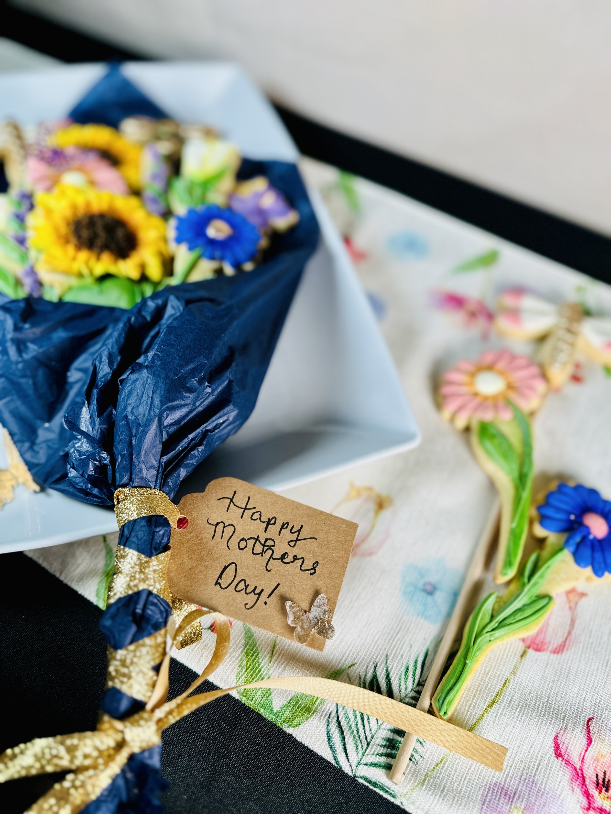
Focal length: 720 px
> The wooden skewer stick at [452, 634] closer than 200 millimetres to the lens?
No
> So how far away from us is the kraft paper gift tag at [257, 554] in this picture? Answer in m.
0.243 metres.
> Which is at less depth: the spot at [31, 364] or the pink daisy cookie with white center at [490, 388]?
Going with the spot at [31, 364].
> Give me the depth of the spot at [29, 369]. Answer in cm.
Close to 27.4 centimetres.
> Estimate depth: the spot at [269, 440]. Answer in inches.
12.0 inches from the camera.
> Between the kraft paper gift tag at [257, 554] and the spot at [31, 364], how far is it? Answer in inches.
I get 4.5 inches.
